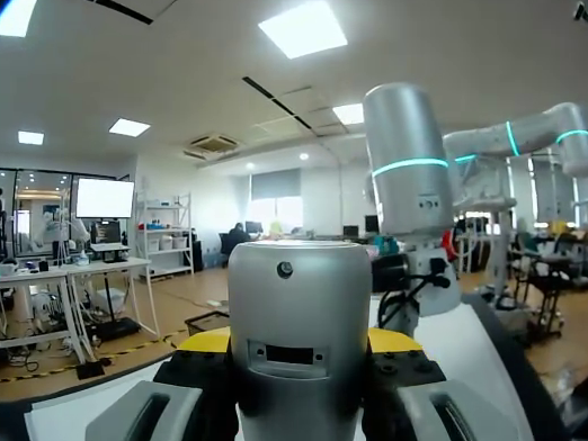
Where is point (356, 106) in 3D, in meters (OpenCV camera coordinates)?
(0.842, -1.578, 2.931)

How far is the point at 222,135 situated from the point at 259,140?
720mm

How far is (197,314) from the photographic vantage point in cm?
249.3

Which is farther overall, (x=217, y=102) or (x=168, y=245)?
(x=168, y=245)

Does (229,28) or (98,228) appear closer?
(229,28)

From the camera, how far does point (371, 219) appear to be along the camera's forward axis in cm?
481.9

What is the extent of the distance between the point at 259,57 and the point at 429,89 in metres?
2.024

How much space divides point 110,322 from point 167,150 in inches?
140.16

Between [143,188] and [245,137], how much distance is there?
7.817 ft

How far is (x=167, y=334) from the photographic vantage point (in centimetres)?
187.8

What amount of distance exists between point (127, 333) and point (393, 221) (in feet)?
8.199

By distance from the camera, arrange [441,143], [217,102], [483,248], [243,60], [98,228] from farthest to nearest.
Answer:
1. [483,248]
2. [217,102]
3. [243,60]
4. [98,228]
5. [441,143]

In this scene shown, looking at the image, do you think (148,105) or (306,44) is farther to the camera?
(148,105)

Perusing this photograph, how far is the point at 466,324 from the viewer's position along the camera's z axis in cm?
43.3

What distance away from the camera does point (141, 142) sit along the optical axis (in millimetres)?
3588

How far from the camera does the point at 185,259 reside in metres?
4.945

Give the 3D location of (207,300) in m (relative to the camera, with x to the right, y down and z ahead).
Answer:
(-1.209, 1.112, 3.041)

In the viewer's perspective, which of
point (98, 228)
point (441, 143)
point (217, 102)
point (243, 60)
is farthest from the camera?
point (217, 102)

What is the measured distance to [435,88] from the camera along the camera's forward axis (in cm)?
221.1

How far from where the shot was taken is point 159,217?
450.5 cm

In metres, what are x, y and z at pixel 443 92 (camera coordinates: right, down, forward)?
(1.854, -1.639, 2.256)

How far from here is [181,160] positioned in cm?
496.8

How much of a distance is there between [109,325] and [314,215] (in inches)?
176.96
